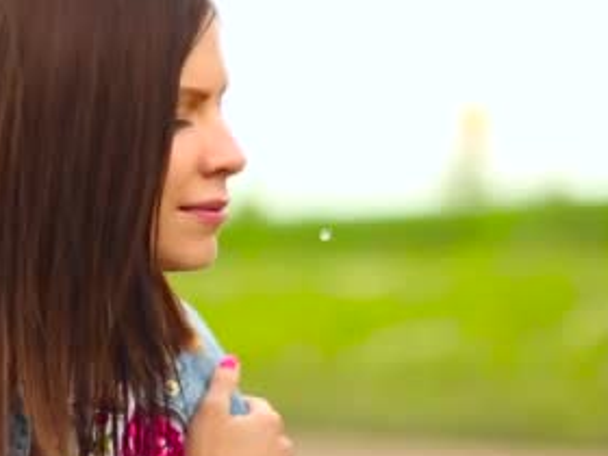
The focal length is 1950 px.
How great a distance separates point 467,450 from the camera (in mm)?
9195

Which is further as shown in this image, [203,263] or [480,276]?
[480,276]

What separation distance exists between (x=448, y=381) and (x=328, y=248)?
5610 mm

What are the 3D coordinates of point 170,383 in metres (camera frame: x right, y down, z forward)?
(-0.13, 0.15, 1.85)

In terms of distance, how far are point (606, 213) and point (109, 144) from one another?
14000mm

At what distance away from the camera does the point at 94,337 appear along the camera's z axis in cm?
176

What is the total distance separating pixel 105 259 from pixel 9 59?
198mm

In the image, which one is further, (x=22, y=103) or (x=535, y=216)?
(x=535, y=216)

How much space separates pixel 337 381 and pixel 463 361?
29.7 inches

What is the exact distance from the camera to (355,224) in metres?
16.7

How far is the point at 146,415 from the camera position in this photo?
6.02ft

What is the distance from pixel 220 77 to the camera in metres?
1.81

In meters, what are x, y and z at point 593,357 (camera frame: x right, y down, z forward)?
(1.68, 0.75, 11.30)

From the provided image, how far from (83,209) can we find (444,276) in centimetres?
1288

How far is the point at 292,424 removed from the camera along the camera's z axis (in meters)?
10.4

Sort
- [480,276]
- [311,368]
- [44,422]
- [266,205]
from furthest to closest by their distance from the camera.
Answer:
[266,205] > [480,276] > [311,368] > [44,422]

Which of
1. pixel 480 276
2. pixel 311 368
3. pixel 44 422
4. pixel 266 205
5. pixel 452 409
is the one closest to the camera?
pixel 44 422

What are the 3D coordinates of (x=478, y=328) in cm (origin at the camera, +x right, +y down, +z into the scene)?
(114, 66, 1273)

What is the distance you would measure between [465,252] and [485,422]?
6.29 metres

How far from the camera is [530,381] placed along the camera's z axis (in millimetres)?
10875

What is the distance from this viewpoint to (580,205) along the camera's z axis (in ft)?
51.2

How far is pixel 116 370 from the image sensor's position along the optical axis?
180cm

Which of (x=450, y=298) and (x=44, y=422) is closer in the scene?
(x=44, y=422)
